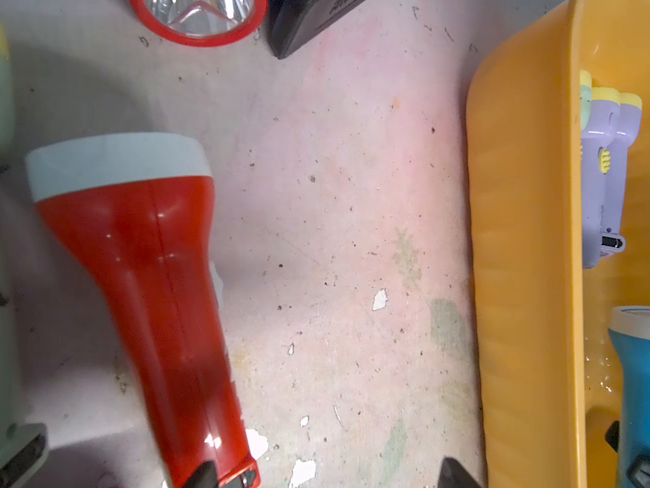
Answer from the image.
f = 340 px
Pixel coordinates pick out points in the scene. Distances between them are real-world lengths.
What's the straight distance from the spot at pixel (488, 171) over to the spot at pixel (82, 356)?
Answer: 21.9 centimetres
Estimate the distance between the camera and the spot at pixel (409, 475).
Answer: 20.2 centimetres
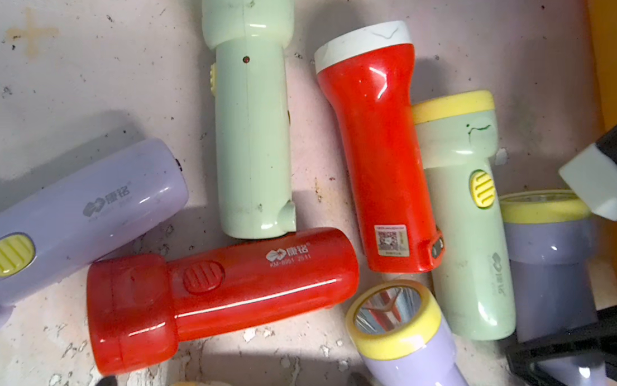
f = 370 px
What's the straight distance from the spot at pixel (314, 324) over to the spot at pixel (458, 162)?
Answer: 11.1 centimetres
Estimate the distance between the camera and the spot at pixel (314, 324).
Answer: 21.9 centimetres
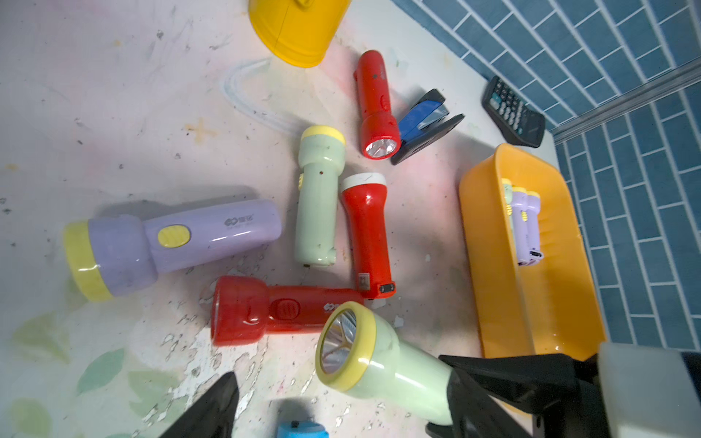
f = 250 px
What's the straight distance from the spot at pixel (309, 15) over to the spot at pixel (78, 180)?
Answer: 22.7 centimetres
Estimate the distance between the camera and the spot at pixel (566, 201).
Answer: 43.7 centimetres
